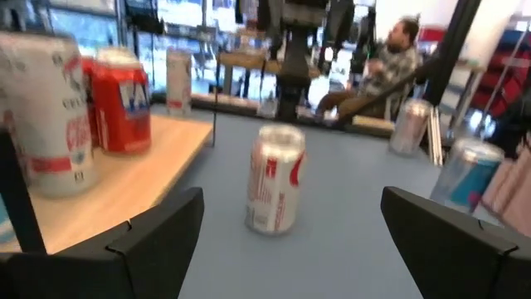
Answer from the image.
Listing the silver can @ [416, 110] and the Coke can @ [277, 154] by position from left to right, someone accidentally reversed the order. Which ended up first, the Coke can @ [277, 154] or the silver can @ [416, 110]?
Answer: the silver can
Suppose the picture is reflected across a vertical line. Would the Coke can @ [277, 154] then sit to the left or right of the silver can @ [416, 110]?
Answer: right
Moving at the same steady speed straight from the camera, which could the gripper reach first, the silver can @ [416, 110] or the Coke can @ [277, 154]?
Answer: the Coke can
